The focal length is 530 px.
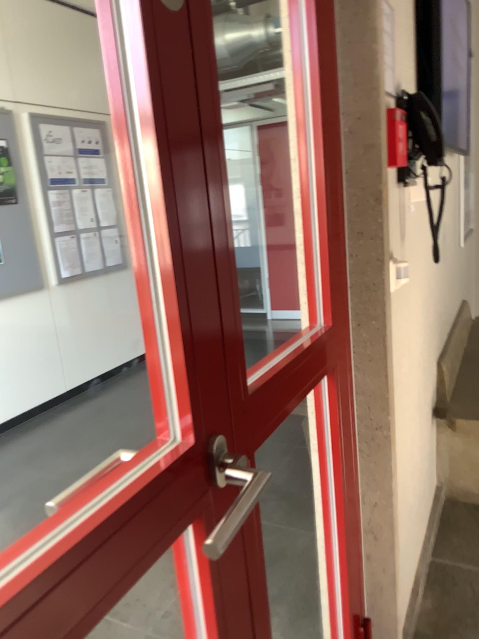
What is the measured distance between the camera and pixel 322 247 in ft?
3.61

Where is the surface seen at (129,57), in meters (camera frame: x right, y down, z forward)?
(-0.11, -0.27, 0.54)

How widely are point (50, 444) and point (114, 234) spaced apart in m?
1.98

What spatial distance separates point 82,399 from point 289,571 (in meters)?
2.55

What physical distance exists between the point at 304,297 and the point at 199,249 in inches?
21.2

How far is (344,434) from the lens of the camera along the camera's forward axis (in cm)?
123

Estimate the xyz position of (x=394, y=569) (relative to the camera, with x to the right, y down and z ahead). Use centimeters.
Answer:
(41, 68, 142)

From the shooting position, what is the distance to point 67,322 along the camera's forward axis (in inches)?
158

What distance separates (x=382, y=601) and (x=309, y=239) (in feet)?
3.23

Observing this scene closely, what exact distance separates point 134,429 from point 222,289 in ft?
9.75

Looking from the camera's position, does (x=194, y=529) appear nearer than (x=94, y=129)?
Yes

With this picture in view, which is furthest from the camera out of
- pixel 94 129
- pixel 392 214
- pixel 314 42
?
pixel 94 129

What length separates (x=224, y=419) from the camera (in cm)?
70

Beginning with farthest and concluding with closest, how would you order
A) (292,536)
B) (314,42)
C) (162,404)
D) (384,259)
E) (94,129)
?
1. (94,129)
2. (292,536)
3. (384,259)
4. (314,42)
5. (162,404)

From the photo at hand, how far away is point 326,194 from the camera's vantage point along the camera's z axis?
3.59 feet

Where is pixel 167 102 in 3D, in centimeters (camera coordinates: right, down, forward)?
(-8, -24, 58)

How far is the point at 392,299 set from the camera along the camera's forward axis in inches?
58.8

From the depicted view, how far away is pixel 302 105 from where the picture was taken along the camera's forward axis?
1.06m

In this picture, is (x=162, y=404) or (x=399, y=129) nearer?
(x=162, y=404)

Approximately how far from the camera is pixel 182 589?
73 cm

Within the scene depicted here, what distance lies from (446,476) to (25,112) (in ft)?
11.3

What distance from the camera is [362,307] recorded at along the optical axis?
1.23 meters

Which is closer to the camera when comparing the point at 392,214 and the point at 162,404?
the point at 162,404
